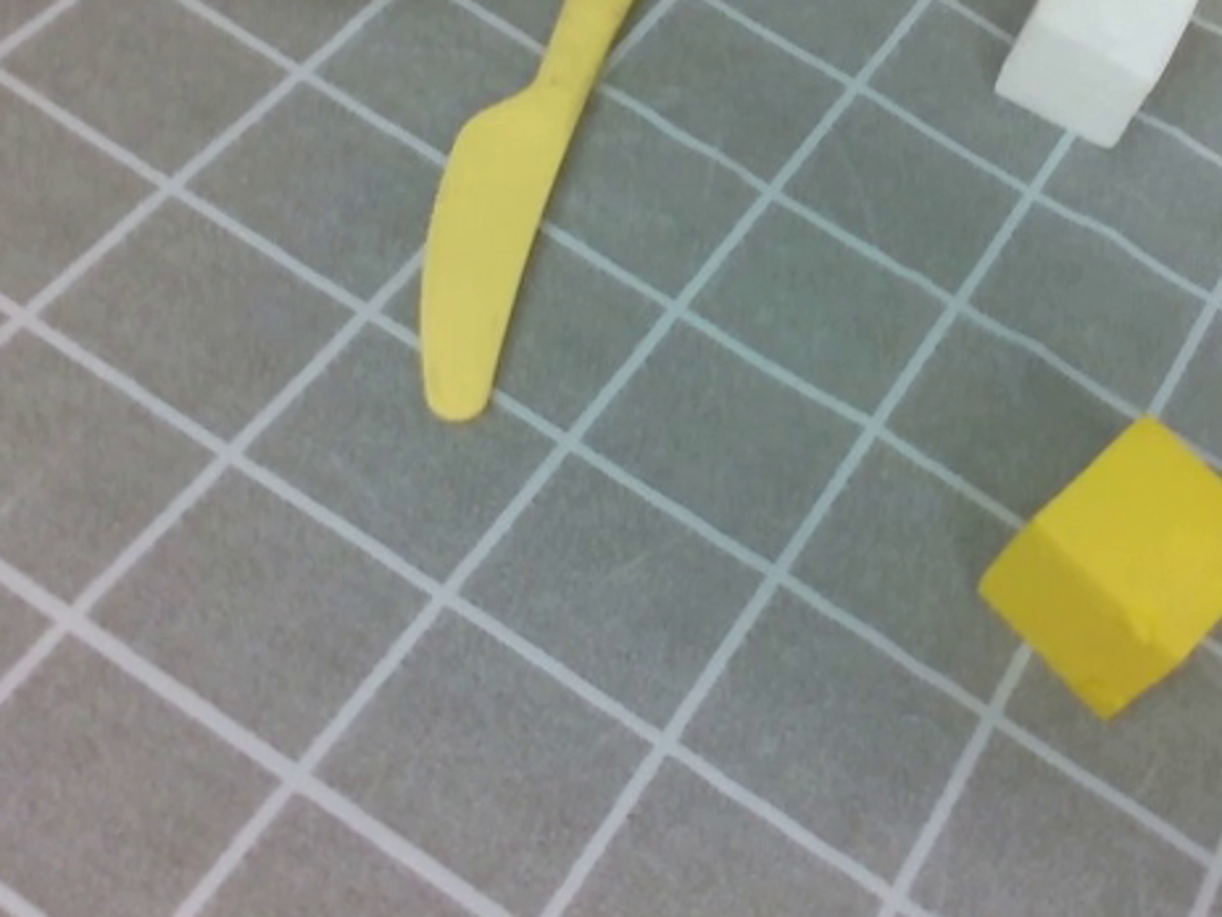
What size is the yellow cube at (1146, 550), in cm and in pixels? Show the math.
True size ≈ 4.8 cm
Edges: (1041, 656), (1220, 477)
Apparent size = sqrt((1220 - 1041)^2 + (656 - 477)^2) = 253 px
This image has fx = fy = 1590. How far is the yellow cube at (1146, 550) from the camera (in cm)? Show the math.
Depth = focal length * true size / apparent size = 1590 * 4.8 / 253 = 30.2 cm
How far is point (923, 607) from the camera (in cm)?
30.6
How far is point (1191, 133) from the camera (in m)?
0.386
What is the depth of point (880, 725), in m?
0.292
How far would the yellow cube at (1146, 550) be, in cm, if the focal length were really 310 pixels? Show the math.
Depth = focal length * true size / apparent size = 310 * 4.8 / 253 = 5.9 cm
